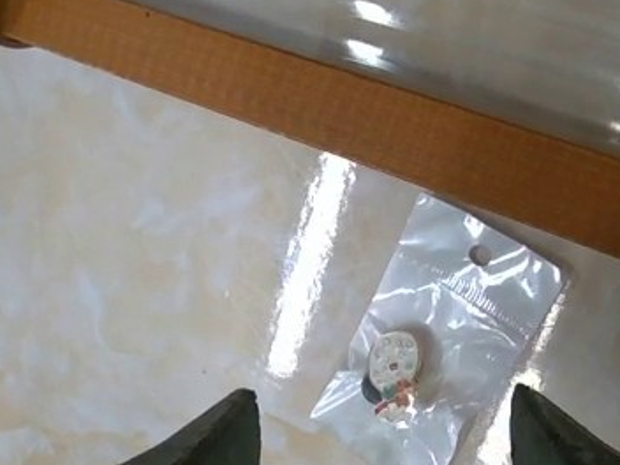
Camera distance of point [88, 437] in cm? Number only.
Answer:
26.6
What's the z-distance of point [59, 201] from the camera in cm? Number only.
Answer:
25.2
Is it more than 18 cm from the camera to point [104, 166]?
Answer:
Yes.
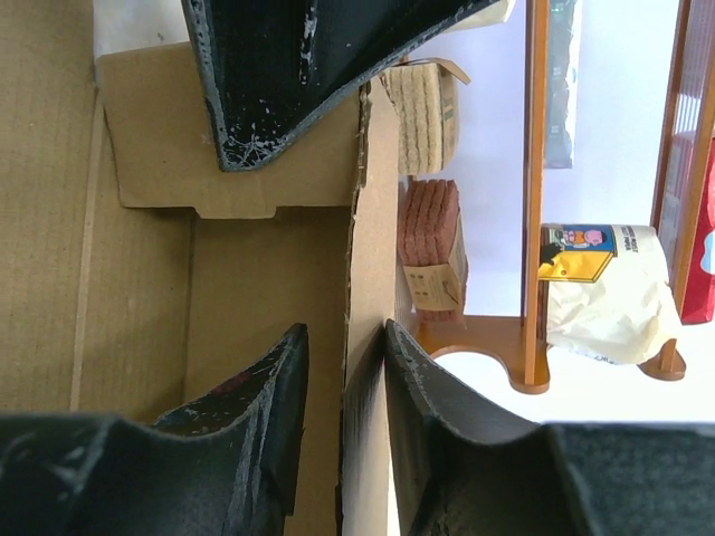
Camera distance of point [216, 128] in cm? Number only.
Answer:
11.5
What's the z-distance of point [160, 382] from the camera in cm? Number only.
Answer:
17.1
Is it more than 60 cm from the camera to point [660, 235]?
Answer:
No.
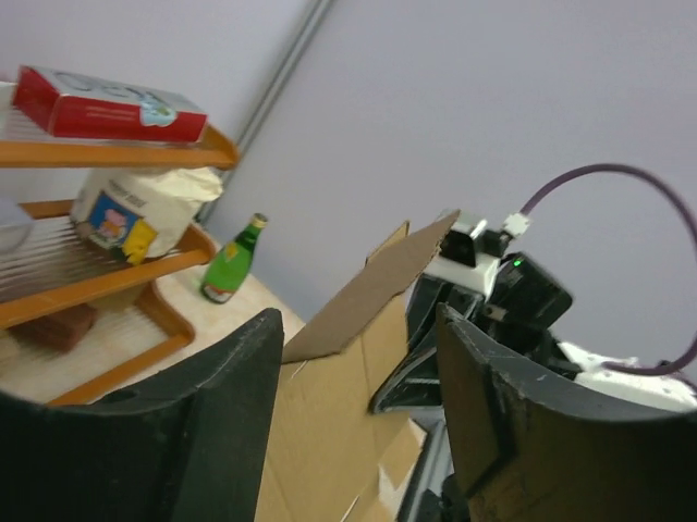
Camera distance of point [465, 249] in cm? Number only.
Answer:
35.0
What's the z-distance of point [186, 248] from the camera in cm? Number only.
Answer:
59.4
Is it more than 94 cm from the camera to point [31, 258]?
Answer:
No.
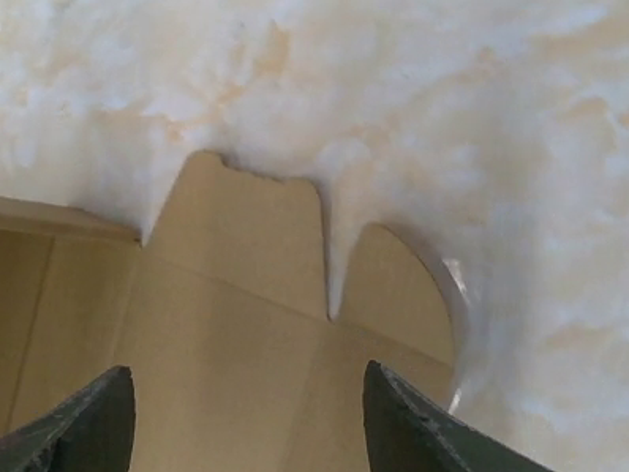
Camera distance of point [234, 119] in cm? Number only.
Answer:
24.7
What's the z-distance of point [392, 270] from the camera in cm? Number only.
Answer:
21.8
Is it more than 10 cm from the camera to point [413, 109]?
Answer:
Yes.
